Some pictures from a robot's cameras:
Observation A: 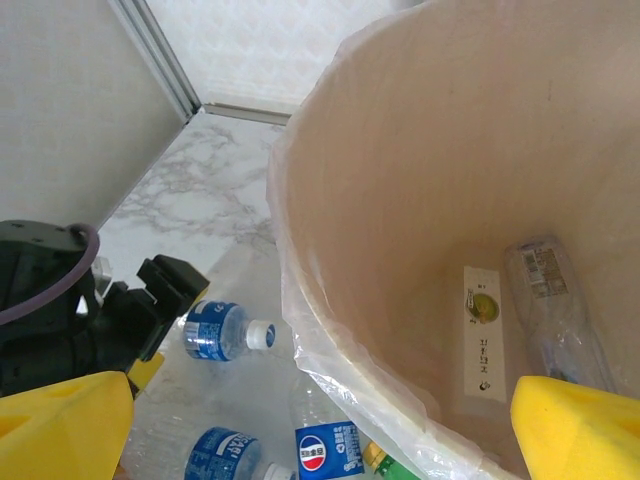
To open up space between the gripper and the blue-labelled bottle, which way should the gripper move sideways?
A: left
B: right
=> B
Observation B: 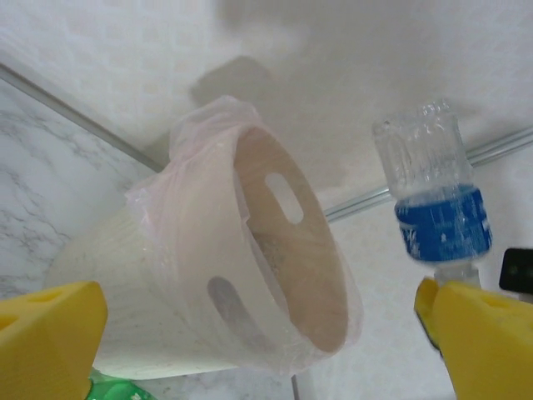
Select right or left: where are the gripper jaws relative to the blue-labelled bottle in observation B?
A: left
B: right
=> A
